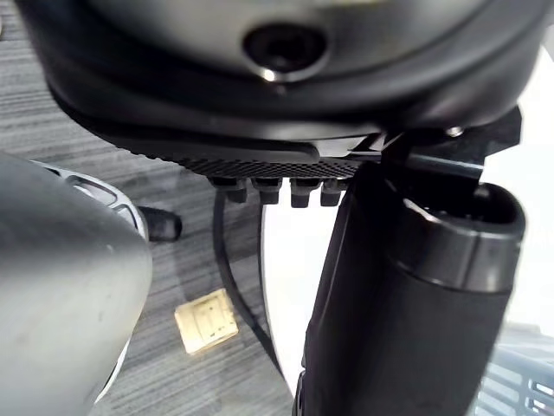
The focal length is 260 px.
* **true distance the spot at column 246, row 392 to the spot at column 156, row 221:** 0.521 m
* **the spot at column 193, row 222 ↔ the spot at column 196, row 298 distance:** 0.190 m
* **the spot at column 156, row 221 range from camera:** 0.539 m
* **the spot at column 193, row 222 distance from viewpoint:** 0.625 m
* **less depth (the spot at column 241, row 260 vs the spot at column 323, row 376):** the spot at column 323, row 376
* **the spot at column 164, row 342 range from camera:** 0.619 m
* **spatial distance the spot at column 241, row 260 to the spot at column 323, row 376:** 0.623 m
